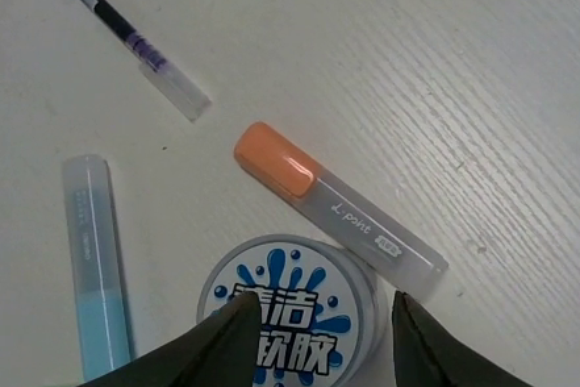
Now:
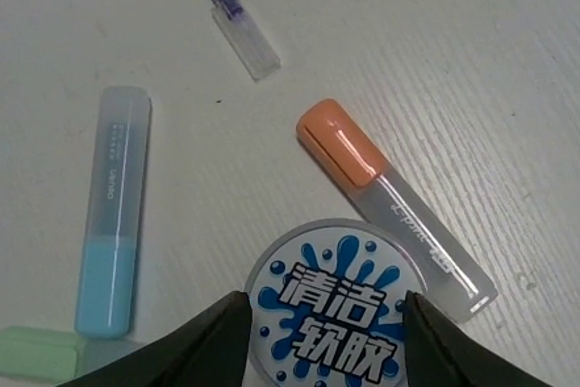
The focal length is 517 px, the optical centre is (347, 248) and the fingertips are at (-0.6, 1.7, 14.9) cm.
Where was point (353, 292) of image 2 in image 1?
[289, 299]
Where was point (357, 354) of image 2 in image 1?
[304, 353]
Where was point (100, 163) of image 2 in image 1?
[74, 229]
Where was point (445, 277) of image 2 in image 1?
[396, 260]
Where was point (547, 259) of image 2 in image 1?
[491, 221]
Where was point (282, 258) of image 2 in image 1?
[222, 282]
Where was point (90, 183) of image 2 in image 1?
[69, 249]
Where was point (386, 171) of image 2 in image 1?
[322, 176]
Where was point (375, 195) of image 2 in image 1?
[316, 200]
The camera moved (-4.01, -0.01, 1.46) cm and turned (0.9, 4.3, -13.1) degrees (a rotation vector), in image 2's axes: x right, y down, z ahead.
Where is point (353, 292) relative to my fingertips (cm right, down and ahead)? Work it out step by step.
Same point in image 1: (289, 299)
Lens distortion: small
With the camera's turn undone = (289, 299) rotated by (-0.9, -4.3, 13.1) degrees = (238, 289)
Parallax in x = 238 - 353 = -115 px
Pixels from centre = 238 - 347 = -109 px
Depth = (focal length * move right - pixels from centre * move ahead) / parallax = (517 * (-4.01) - (-109) * 1.46) / (-115) = (-2073.17 - (-159.14)) / (-115) = -1914.03 / (-115) = 16.6 cm
Right of the camera = (x - centre x) * depth / focal length = (353 - 347) * 16.6 / 517 = 0.2 cm
Down from the camera = (y - centre y) * depth / focal length = (292 - 248) * 16.6 / 517 = 1.4 cm
Offset = (right, down, depth) - fingertips = (0.2, 1.4, 16.6) - (-0.6, 1.7, 14.9) = (0.8, -0.3, 1.7) cm
If I closed now, would that point be between the fingertips? maybe
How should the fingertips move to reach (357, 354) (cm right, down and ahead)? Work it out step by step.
Same point in image 1: (304, 353)
Lens distortion: small
With the camera's turn undone = (304, 353) rotated by (-0.9, -4.3, 13.1) degrees = (241, 345)
Parallax in x = 241 - 357 = -116 px
Pixels from centre = 241 - 347 = -106 px
Depth = (focal length * move right - pixels from centre * move ahead) / parallax = (517 * (-4.01) - (-106) * 1.46) / (-116) = (-2073.17 - (-154.76)) / (-116) = -1918.41 / (-116) = 16.5 cm
Right of the camera = (x - centre x) * depth / focal length = (357 - 347) * 16.5 / 517 = 0.3 cm
Down from the camera = (y - centre y) * depth / focal length = (354 - 248) * 16.5 / 517 = 3.4 cm
Offset = (right, down, depth) - fingertips = (0.3, 3.4, 16.5) - (-0.6, 1.7, 14.9) = (0.9, 1.7, 1.6) cm
If I closed now, would that point be between the fingertips? no
